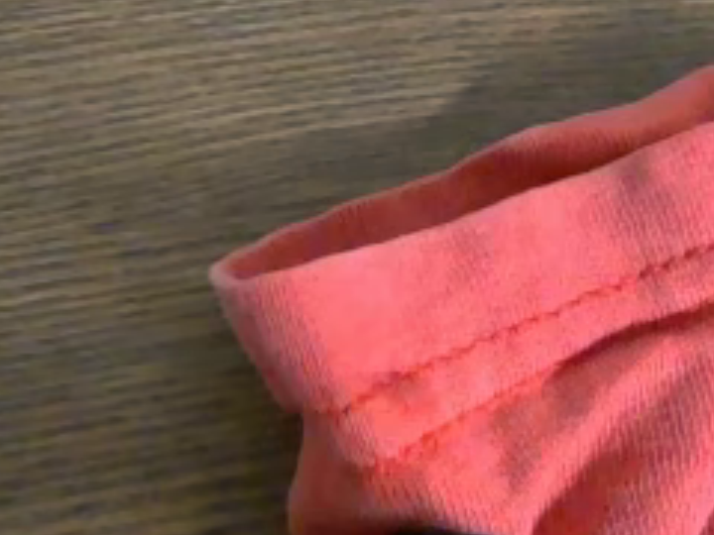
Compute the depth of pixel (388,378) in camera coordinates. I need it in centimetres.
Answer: 10.0 centimetres
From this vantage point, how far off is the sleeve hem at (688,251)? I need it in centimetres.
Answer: 11.0 centimetres
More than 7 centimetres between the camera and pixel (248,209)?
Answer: yes
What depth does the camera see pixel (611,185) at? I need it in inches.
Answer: 4.3 inches
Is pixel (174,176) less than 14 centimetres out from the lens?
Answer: yes
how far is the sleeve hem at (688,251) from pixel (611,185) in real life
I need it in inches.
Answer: 0.5 inches
